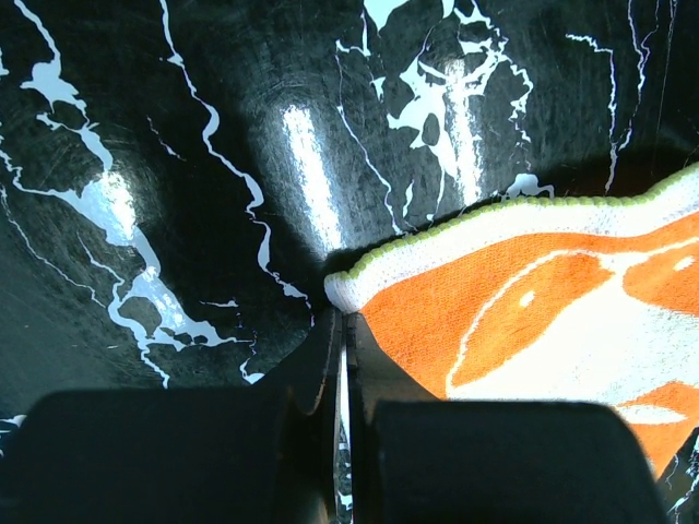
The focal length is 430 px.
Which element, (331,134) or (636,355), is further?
(636,355)

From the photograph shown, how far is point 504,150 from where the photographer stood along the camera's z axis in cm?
14.6

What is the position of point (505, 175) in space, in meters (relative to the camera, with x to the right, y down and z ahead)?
(0.055, -0.032, 0.150)

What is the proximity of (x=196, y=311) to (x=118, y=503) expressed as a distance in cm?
11.1

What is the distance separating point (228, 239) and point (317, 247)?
0.092 ft

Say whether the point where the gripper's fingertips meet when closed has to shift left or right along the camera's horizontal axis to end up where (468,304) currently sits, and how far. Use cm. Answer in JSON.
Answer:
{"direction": "right", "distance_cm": 4.7}

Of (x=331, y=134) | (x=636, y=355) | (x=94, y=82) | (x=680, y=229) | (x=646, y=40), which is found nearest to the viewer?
(x=94, y=82)

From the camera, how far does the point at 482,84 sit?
0.133m

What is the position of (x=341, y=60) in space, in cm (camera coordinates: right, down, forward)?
(-0.3, -5.7, 11.7)

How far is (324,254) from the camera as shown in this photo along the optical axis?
0.141 metres

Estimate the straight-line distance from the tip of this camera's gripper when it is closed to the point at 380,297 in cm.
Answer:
1.5

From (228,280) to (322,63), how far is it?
70mm

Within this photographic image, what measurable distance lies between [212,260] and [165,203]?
0.071 feet

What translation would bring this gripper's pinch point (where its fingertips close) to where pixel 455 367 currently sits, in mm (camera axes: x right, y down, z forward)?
(45, 23, 26)

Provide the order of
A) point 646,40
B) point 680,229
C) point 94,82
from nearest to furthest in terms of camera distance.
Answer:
point 94,82
point 646,40
point 680,229

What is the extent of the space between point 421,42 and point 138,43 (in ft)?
0.247

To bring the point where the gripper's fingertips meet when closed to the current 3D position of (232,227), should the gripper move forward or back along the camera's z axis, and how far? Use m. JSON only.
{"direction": "back", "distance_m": 0.021}

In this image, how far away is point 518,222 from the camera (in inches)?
6.05

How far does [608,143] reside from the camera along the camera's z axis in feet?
0.522

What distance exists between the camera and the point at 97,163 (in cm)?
10.9

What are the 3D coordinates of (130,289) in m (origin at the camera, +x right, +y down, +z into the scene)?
(-0.066, 0.007, 0.126)

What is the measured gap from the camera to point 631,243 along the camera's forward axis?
0.167m

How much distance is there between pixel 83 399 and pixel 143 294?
102mm

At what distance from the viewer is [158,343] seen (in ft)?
0.446

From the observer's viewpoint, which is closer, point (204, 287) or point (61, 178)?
point (61, 178)

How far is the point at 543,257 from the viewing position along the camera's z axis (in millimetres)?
164
